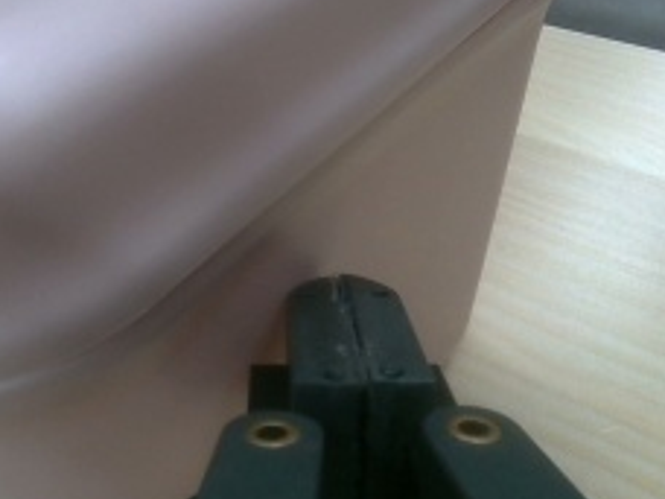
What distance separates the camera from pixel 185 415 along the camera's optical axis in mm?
94

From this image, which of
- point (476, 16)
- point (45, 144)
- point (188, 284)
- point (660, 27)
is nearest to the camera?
point (45, 144)

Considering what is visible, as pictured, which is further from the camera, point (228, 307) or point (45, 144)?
point (228, 307)

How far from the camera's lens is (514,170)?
0.954 feet

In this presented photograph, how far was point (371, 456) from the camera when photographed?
0.256ft

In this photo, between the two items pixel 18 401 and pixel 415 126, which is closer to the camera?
pixel 18 401

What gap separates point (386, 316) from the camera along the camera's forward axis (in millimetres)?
96

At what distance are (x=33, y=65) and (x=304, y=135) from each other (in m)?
0.035

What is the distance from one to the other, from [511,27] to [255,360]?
87 mm

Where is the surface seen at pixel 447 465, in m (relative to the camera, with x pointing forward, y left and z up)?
(0.065, -0.012, -0.022)

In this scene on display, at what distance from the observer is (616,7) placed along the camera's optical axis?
74.85 inches

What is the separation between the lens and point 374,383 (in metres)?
0.078

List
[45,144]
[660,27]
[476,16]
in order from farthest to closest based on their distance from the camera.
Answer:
[660,27]
[476,16]
[45,144]

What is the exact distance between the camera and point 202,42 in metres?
0.071

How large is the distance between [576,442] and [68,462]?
0.158 meters

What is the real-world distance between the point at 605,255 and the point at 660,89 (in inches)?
5.44

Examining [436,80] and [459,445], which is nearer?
[459,445]

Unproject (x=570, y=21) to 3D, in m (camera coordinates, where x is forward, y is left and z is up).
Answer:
(1.836, -0.648, 0.623)

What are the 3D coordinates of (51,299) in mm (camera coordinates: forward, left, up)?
(66, 31, -5)

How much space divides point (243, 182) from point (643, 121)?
0.961ft

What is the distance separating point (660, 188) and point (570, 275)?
7.3cm

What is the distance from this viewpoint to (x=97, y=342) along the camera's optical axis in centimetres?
7.2

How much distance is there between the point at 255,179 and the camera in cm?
8.2
